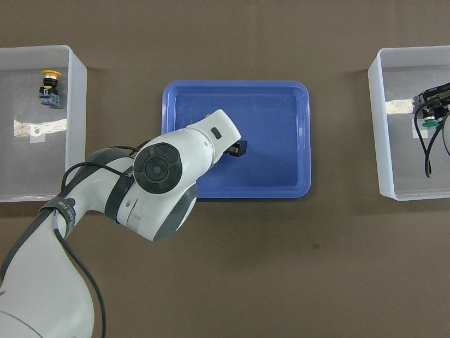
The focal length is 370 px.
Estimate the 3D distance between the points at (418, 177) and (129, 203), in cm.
64.9
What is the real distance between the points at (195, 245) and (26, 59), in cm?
58.9
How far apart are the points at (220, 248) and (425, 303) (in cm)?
47.2
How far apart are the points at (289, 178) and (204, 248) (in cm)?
25.0
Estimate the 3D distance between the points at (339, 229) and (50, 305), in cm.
62.2
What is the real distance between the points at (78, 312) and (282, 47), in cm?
71.1
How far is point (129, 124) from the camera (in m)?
0.887
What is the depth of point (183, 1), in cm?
92.7
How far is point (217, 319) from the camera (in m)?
0.825
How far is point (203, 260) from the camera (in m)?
0.846
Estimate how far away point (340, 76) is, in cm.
90.1
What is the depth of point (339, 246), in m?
0.853
